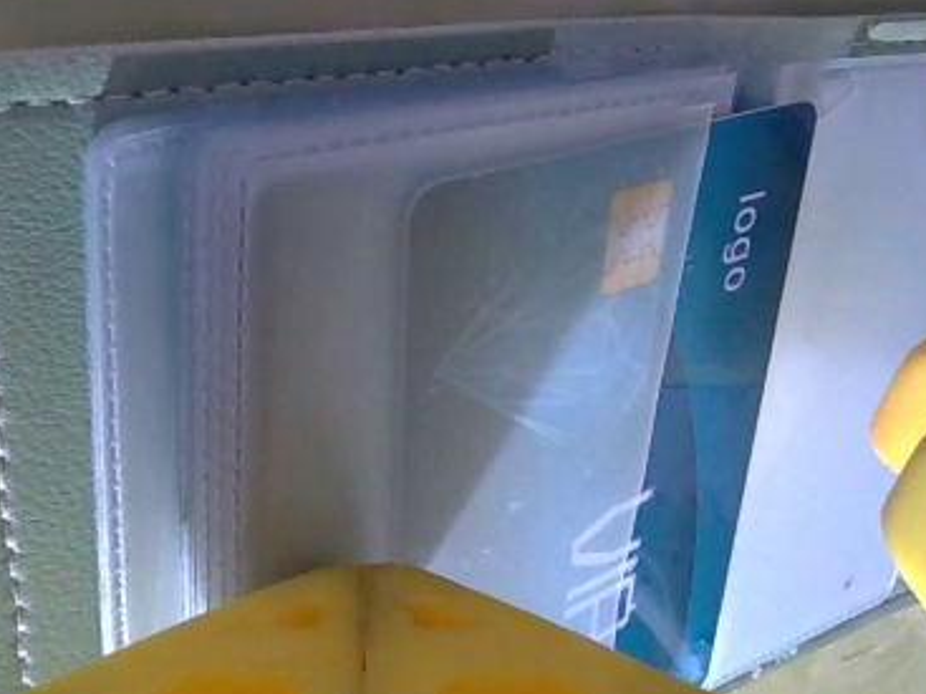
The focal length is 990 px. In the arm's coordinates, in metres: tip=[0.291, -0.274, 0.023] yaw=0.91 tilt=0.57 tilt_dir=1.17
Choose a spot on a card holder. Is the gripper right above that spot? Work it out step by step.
Card holder: at (13, 399)
Going straight down, the gripper lands at: (364, 556)
Error right in the image ~ -0.029 m
Error up in the image ~ 0.022 m
Image right, in the arm's axes = (cos(yaw), sin(yaw)) = (cos(0.91), sin(0.91)) = (0.614, 0.790)
Image up, in the arm's axes = (-sin(yaw), cos(yaw)) = (-0.790, 0.614)
Move = error right * image right + error up * image up = -0.029 * (0.614, 0.790) + 0.022 * (-0.790, 0.614) = (-0.035, -0.009) m
Goal = tip + move = (0.291, -0.274) + (-0.035, -0.009) = (0.256, -0.283) m
Length of the move = sqrt((-0.035)**2 + (-0.009)**2) = 0.036 m
Lined up (within 0.02 m)? 0.036 >= 0.02, so no
